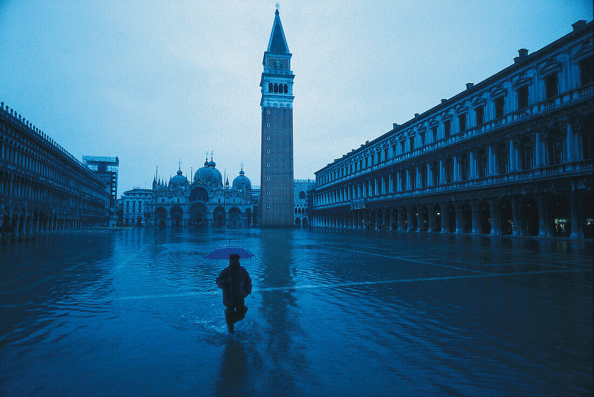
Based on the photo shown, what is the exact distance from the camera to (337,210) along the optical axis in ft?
215

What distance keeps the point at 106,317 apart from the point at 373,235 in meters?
30.1

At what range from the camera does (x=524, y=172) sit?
25.7 m

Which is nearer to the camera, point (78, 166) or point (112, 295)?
point (112, 295)

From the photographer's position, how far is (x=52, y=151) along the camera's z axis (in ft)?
150

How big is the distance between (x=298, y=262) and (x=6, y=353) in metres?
9.77

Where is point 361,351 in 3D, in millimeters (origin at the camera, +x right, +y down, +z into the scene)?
(825, 1965, 4543)

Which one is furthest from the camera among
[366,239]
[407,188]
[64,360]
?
[407,188]

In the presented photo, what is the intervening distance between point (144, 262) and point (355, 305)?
9.54 m

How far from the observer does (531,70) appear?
83.3 ft

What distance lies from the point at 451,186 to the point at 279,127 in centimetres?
4606

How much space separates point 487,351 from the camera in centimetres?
448

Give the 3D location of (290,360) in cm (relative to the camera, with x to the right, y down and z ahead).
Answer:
(-8, 196, 430)

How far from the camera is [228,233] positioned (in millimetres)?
44906

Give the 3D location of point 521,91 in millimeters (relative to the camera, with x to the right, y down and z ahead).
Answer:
(16832, -8022, 26578)

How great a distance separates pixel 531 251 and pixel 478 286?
10267 mm

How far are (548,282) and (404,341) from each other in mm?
6019

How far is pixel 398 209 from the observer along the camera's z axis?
4434 cm

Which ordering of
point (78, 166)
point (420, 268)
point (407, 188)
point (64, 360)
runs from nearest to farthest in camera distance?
point (64, 360), point (420, 268), point (407, 188), point (78, 166)

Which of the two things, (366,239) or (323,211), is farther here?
(323,211)

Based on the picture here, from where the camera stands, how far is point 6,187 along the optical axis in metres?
32.4

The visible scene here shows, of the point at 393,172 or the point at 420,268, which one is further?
the point at 393,172

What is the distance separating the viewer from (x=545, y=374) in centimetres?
384
